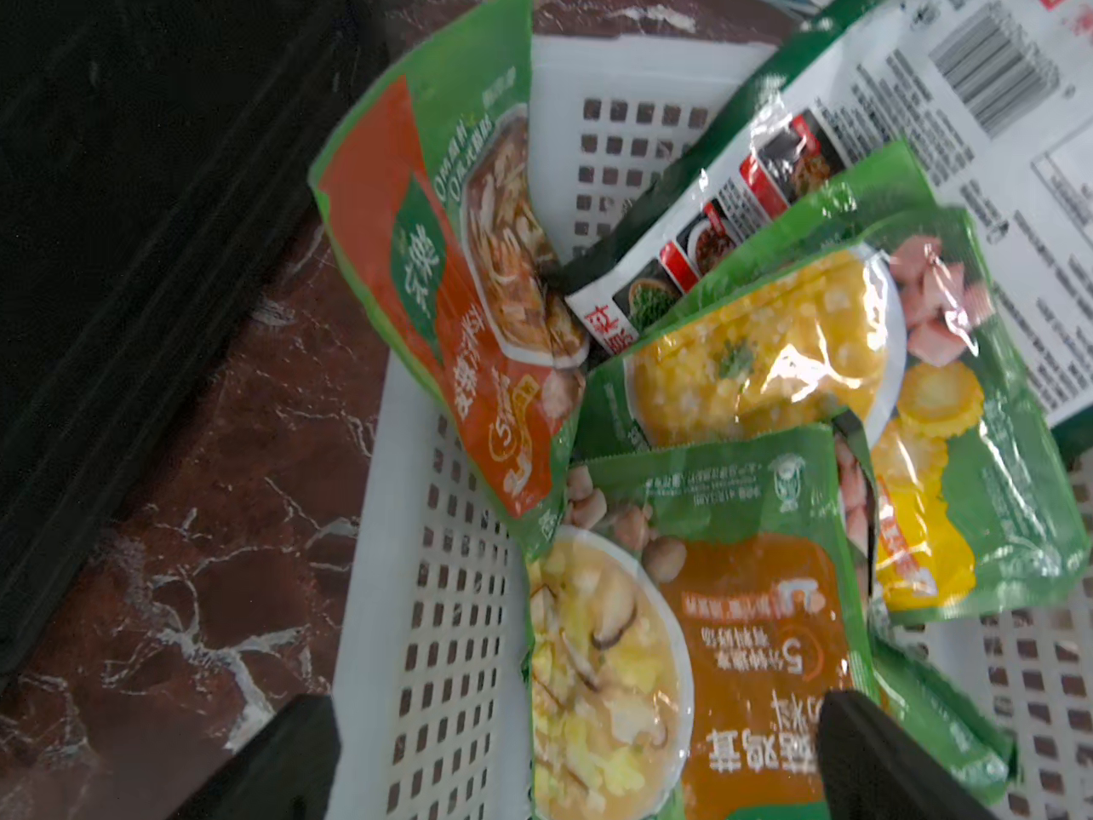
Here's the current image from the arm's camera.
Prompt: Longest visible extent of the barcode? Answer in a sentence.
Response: It measures roughly 0.03 metres.

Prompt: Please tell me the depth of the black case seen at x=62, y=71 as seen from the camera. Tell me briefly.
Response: Around 0.16 metres.

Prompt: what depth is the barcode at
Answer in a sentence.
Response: The camera is 0.17 metres from the barcode.

